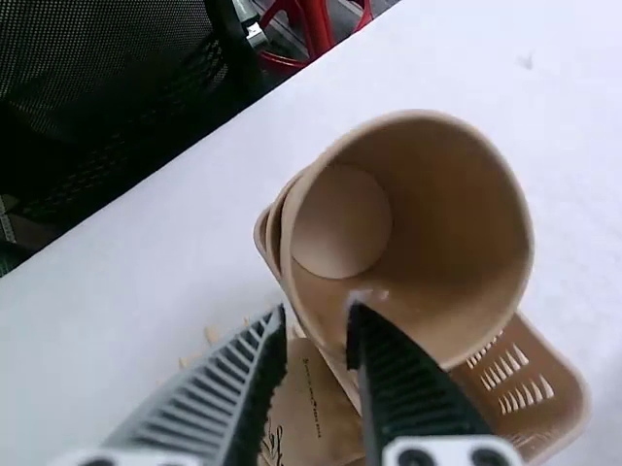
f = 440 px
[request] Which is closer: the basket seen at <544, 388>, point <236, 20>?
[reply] The basket seen at <544, 388>
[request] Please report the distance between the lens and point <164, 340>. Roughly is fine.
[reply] 383 millimeters
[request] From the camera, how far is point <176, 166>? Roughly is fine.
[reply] 470 millimeters
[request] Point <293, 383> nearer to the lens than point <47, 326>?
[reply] Yes
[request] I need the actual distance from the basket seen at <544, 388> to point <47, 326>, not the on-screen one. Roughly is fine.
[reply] 420 millimeters
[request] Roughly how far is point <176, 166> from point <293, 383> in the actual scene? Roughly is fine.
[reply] 267 millimeters
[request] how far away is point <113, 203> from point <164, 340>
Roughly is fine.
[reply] 174 millimeters
